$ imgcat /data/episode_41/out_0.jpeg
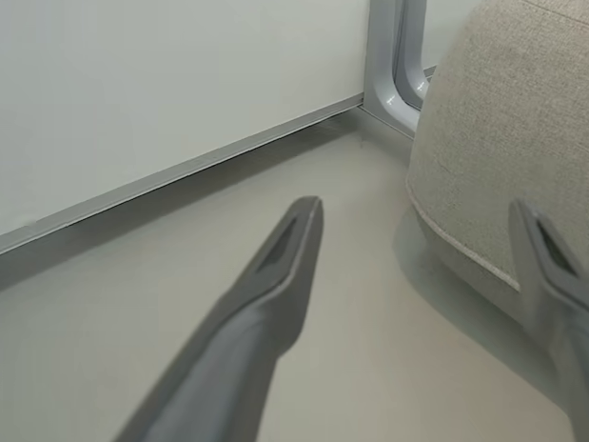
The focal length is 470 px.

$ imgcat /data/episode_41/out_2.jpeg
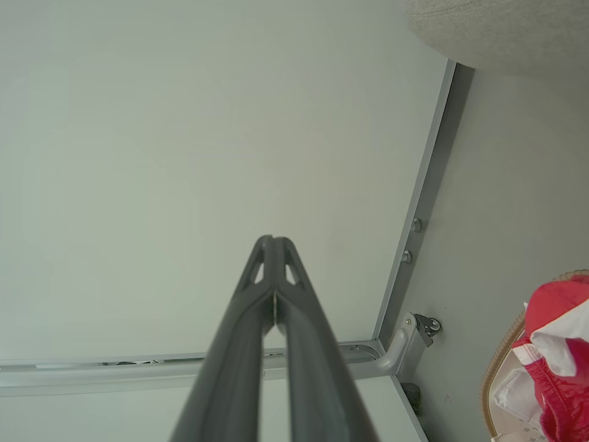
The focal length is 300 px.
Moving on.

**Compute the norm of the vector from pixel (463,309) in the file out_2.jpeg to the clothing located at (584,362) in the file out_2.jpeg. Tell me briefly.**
42.1 cm or so.

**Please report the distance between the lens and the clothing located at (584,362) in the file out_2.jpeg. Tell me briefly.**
29.6 cm or so.

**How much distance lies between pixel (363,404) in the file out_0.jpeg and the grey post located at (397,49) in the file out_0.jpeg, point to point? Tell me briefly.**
Looks like 49.0 cm.

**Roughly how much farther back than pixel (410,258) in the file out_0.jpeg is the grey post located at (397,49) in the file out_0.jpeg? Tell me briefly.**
Something like 11.9 cm.

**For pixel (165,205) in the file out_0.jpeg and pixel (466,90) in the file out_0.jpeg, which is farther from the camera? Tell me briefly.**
Pixel (165,205) in the file out_0.jpeg, by depth.

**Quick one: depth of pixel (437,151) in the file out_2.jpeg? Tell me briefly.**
It's roughly 77.4 cm from the lens.

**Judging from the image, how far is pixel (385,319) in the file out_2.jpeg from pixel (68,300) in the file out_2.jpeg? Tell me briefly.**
93.1 cm or so.

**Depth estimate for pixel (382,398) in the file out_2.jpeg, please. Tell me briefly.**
78.7 cm or so.

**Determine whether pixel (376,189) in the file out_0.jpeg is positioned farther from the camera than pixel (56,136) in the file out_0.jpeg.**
Yes

